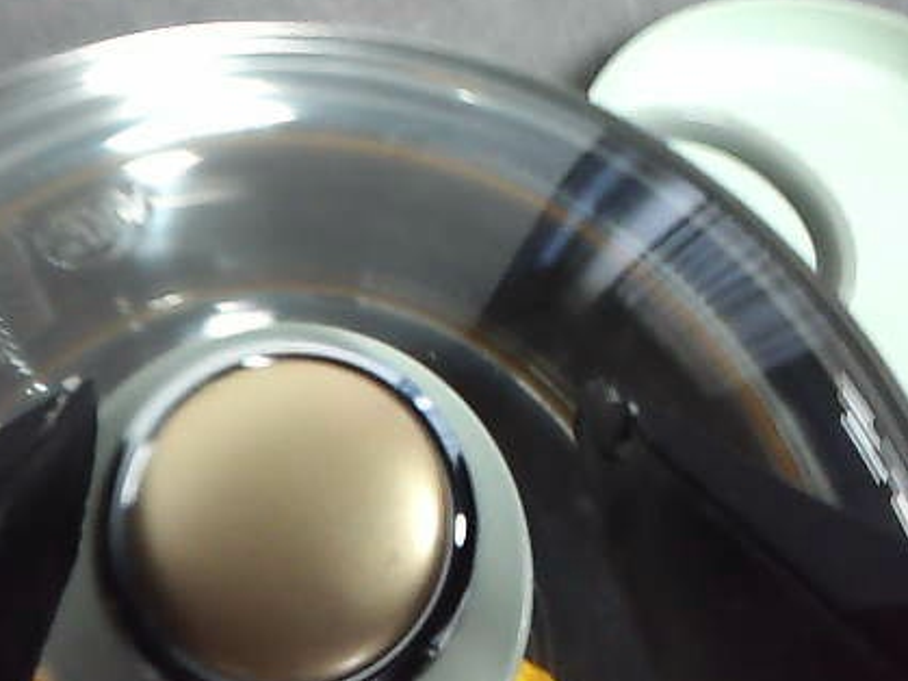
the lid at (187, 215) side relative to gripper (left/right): left
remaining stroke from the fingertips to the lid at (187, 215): 10 centimeters
